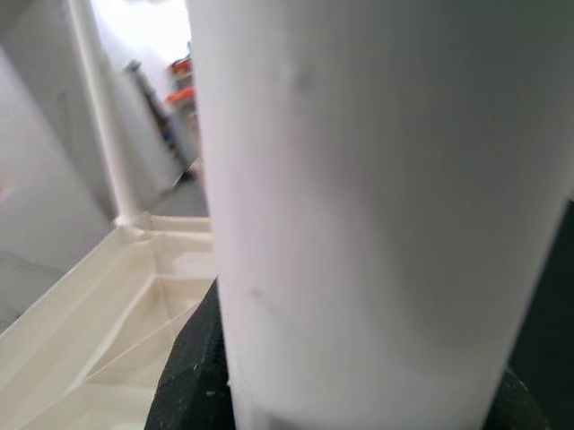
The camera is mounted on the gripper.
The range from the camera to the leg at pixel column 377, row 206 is 1.9 inches.
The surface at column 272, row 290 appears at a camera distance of 2.3 inches.
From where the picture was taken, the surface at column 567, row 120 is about 1.8 inches away.
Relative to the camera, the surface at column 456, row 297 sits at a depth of 2.1 inches.
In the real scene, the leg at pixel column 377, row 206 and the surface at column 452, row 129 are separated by 0.5 inches, point to point.
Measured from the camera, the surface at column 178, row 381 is 2.4 inches away.
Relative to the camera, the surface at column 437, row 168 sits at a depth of 1.8 inches.
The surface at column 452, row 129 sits 1.7 inches from the camera.
